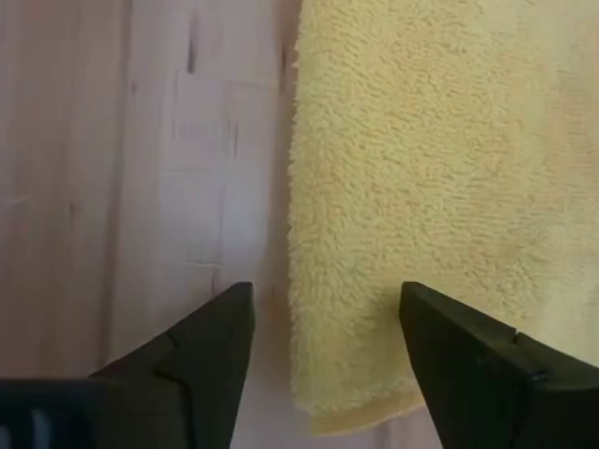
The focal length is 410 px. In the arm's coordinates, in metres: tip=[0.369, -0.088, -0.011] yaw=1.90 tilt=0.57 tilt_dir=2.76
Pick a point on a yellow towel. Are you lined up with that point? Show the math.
Yellow towel: pixel (466, 172)
Going straight down, the gripper lands at: (327, 296)
Error right in the image ≈ 0.049 m
Error up in the image ≈ 0.038 m
Image right, in the arm's axes = (cos(yaw), sin(yaw)) = (cos(1.90), sin(1.90)) = (-0.323, 0.946)
Image up, in the arm's axes = (-sin(yaw), cos(yaw)) = (-0.946, -0.323)
Move = error right · image right + error up · image up = 0.049 · (-0.323, 0.946) + 0.038 · (-0.946, -0.323) = (-0.052, 0.034) m
New position = tip + move = (0.369, -0.088) + (-0.052, 0.034) = (0.317, -0.054) m
Length of the move = √((-0.052)² + 0.034²) = 0.062 m
Lined up (within 0.02 m)? 0.062 ≥ 0.02, so no
